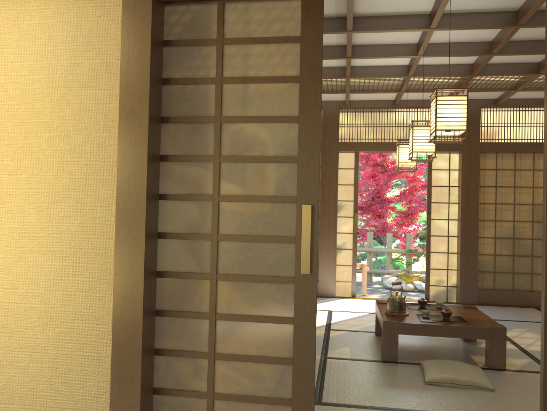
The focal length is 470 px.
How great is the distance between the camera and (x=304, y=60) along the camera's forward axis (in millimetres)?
2122

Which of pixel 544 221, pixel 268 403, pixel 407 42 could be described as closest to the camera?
pixel 544 221

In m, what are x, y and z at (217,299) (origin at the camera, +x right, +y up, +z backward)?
(-0.26, -0.43, -2.17)

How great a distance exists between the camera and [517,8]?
13.2 ft

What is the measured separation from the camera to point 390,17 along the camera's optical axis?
421 cm

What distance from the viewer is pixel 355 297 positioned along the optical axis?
23.8 ft

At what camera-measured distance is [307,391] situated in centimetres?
209

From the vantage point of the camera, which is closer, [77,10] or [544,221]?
[544,221]

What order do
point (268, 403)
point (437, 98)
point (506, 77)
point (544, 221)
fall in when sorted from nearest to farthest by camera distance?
1. point (544, 221)
2. point (268, 403)
3. point (437, 98)
4. point (506, 77)

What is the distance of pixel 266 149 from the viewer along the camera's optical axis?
2149 millimetres

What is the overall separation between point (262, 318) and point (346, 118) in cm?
560

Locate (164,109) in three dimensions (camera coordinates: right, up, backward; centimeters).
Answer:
(-51, 45, -222)

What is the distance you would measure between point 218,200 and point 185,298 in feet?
1.57

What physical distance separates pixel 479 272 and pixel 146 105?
6.22 m

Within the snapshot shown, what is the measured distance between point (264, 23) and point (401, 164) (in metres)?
3.84

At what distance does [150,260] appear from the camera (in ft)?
6.89

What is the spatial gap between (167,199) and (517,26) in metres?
3.52

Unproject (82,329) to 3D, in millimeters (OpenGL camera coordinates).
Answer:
(-856, -556, -2122)

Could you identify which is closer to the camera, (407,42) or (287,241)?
(287,241)

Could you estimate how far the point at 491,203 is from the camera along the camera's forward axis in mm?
6944

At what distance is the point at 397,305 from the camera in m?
4.34

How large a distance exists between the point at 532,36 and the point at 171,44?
12.9ft

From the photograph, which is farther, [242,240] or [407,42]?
[407,42]
